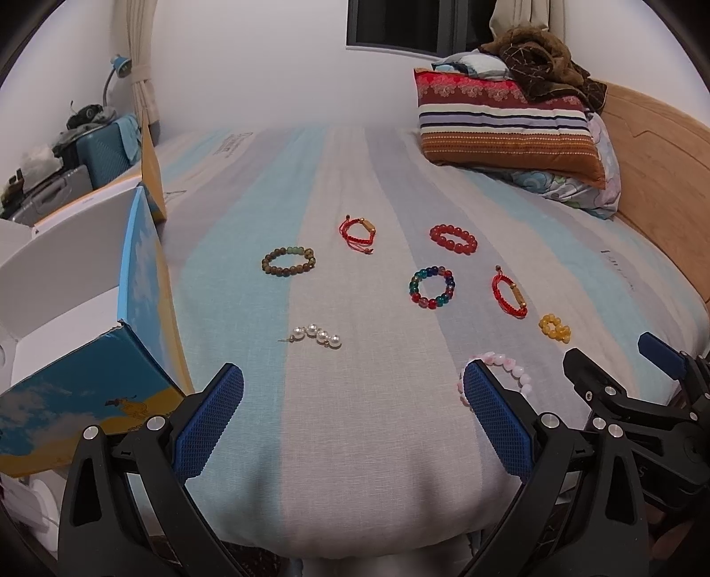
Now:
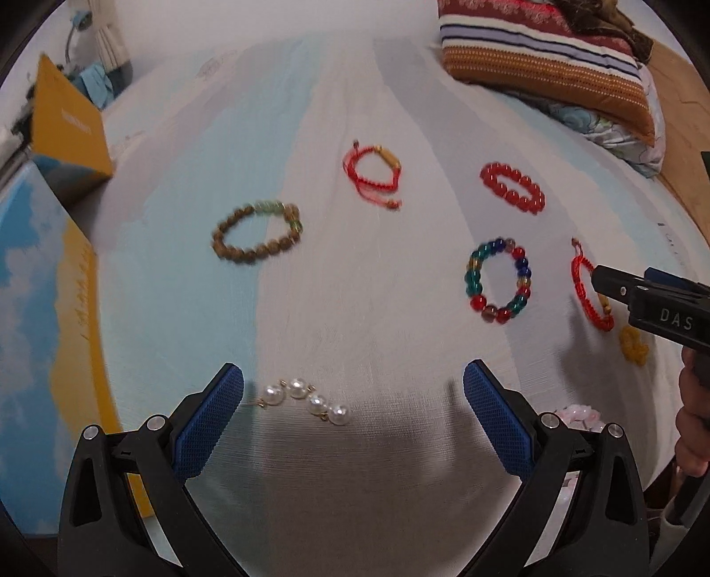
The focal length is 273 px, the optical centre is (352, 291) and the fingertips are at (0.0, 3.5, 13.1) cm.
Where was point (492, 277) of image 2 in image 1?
[427, 286]
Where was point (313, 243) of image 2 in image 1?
[321, 268]
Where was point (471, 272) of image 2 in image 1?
[412, 282]
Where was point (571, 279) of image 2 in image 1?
[490, 288]
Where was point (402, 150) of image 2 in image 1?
[376, 220]
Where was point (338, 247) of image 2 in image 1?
[335, 270]
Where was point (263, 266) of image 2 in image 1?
[293, 278]
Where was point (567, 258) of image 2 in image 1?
[489, 277]
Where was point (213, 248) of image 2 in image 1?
[262, 267]
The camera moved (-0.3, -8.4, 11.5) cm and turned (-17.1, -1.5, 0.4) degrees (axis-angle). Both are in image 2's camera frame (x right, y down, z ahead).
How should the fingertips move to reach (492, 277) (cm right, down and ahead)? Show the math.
In image 1: (427, 286)
Lens distortion: small
Without the rotation = (427, 286) rotated by (17.1, 1.5, -0.4) degrees = (439, 201)
Disparity in y = 201 - 277 = -76 px
Pixels from centre = 201 - 291 = -90 px
Depth = (focal length * move down - pixels from centre * move ahead) / disparity = (273 * (-8.4) - (-90) * 11.5) / (-76) = (-2293.2 - (-1035)) / (-76) = -1258.2 / (-76) = 16.6 cm
Right of the camera ~ 9.4 cm
Down from the camera ~ -0.9 cm
Offset = (right, down, depth) - fingertips = (9.4, -0.9, 16.6) - (0.0, 3.5, 13.1) = (9.4, -4.4, 3.5) cm
Between the fingers? no
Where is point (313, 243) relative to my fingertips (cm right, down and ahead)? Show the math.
In image 1: (321, 268)
Lens distortion: small
Without the rotation = (321, 268) rotated by (17.1, 1.5, -0.4) degrees = (326, 182)
Disparity in y = 182 - 243 = -61 px
Pixels from centre = 182 - 291 = -109 px
Depth = (focal length * move down - pixels from centre * move ahead) / disparity = (273 * (-8.4) - (-109) * 11.5) / (-61) = (-2293.2 - (-1253.5)) / (-61) = -1039.7 / (-61) = 17.0 cm
Right of the camera = (x - centre x) * depth / focal length = (313 - 352) * 17.0 / 273 = -2.4 cm
Down from the camera = (y - centre y) * depth / focal length = (243 - 291) * 17.0 / 273 = -3.0 cm
Offset = (right, down, depth) - fingertips = (-2.4, -3.0, 17.0) - (0.0, 3.5, 13.1) = (-2.4, -6.5, 3.9) cm
Between the fingers? no
